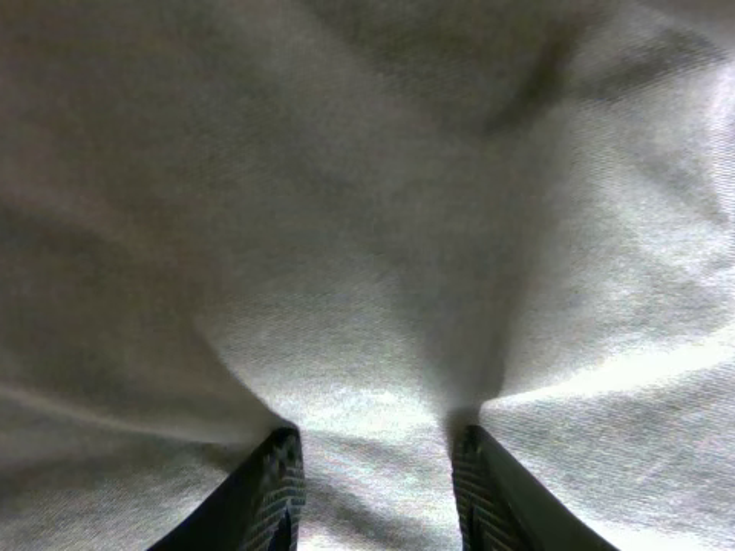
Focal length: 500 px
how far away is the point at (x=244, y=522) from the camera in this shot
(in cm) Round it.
6

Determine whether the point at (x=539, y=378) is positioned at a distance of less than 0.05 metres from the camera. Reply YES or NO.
NO

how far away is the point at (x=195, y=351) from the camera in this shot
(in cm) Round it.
8

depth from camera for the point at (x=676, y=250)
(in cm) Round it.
9

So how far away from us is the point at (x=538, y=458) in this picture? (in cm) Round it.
12

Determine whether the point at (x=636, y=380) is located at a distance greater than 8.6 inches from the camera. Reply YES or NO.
NO

